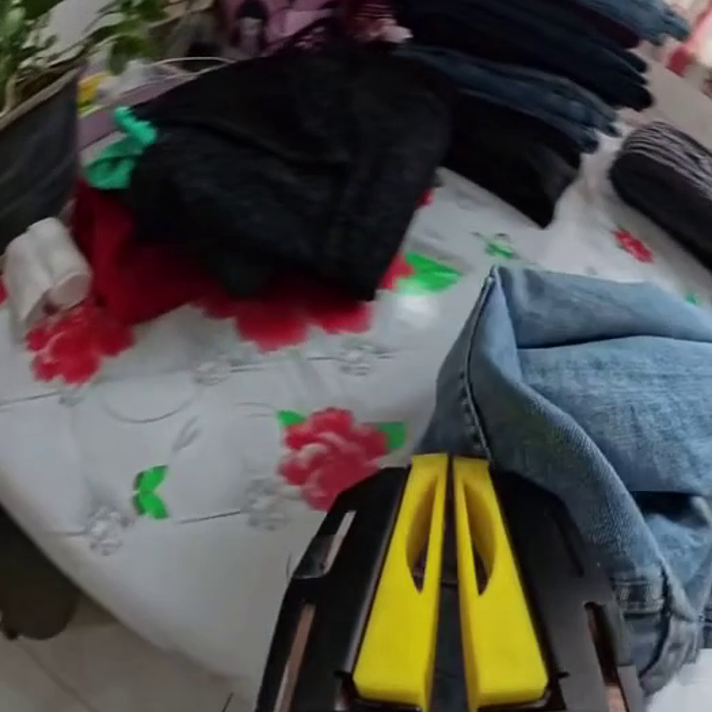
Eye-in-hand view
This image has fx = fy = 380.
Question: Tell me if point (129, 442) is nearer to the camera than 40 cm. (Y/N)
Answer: Y

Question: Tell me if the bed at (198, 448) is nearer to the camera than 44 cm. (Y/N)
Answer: Y

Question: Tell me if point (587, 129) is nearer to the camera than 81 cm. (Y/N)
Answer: Y

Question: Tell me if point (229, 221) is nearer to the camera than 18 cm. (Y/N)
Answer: N

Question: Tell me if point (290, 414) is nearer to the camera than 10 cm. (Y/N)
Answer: N

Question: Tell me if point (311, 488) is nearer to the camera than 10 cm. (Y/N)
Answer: N

